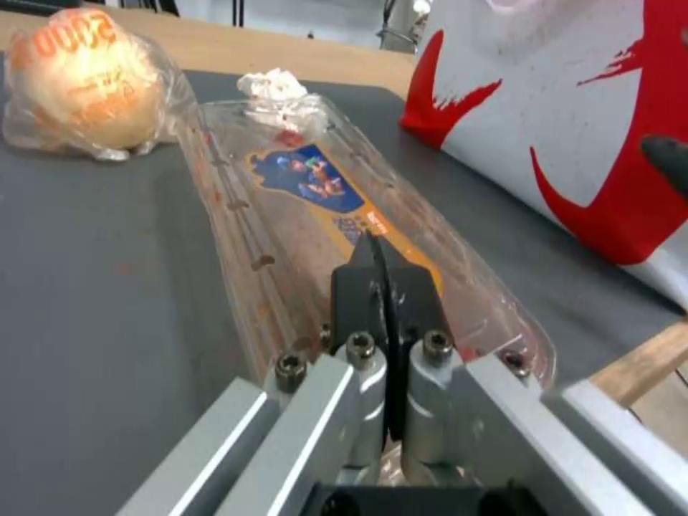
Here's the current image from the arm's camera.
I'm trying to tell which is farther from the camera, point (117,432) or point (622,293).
point (622,293)

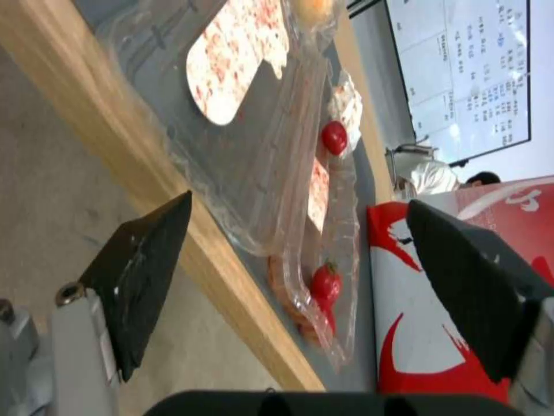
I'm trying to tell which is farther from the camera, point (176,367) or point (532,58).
point (532,58)

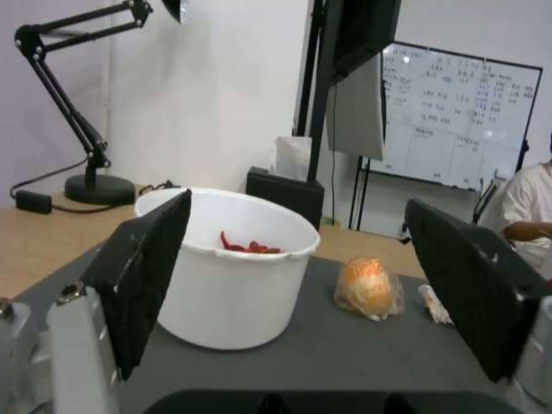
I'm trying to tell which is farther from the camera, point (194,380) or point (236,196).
point (236,196)

